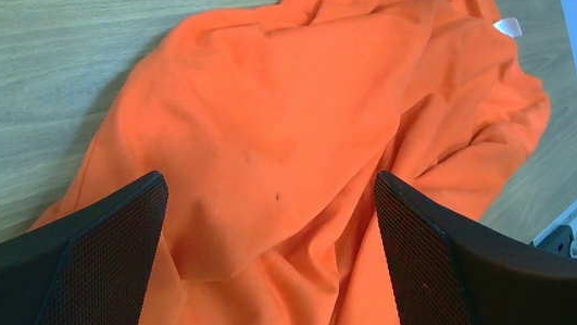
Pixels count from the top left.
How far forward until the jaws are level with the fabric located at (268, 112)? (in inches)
Roughly 3.3 inches ahead of the tips.

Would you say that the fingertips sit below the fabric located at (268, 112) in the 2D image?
Yes.

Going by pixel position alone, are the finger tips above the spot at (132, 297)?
Yes.

